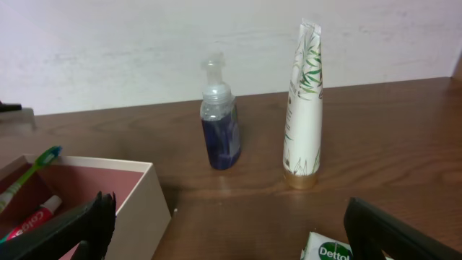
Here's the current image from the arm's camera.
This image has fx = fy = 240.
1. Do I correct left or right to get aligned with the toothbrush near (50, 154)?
Left
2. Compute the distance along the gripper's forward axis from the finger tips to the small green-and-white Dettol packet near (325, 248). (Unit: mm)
Approximately 79 mm
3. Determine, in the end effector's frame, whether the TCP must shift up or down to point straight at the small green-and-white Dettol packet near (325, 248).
Down
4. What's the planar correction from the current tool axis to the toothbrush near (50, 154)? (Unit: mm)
Left 219 mm / down 76 mm
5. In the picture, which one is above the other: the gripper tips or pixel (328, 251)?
The gripper tips
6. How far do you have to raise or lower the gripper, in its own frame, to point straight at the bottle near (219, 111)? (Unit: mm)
Down 42 mm
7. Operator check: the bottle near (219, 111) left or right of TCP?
Left
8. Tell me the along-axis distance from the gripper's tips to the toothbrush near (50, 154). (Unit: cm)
Approximately 17.2 cm
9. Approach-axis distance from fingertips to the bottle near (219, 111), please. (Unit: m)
Approximately 0.235 m
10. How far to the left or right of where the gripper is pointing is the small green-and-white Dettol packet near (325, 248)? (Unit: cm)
Right 8.9 cm
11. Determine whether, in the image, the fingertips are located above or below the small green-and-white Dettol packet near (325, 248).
Above
